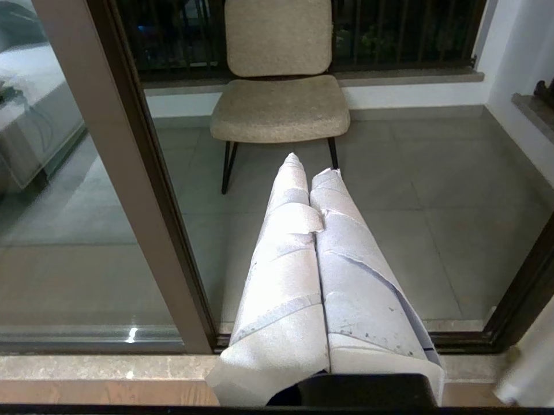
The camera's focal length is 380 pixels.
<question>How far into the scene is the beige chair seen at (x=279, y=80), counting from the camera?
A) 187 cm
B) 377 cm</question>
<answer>A) 187 cm</answer>
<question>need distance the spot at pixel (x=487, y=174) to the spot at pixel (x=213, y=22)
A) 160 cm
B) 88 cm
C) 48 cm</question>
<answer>A) 160 cm</answer>
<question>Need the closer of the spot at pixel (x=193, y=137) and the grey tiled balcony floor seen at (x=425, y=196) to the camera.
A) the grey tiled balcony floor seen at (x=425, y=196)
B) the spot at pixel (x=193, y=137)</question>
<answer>A) the grey tiled balcony floor seen at (x=425, y=196)</answer>
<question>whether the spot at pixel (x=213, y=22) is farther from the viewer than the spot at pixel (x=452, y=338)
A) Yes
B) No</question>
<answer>A) Yes</answer>
